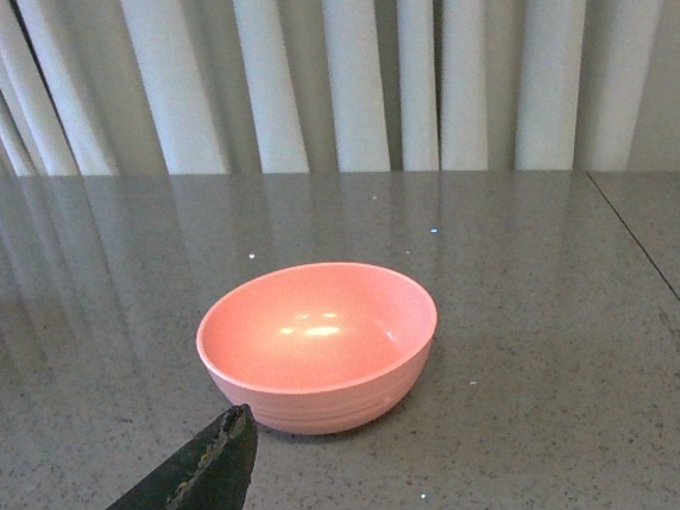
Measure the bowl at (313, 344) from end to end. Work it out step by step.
Physical size ≈ 12.0 cm
Edge pixels: (197, 348), (429, 348)
Size in the image = 429 − 197 = 232 px
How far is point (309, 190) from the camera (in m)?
0.665
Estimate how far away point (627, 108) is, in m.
0.695
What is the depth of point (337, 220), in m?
0.589
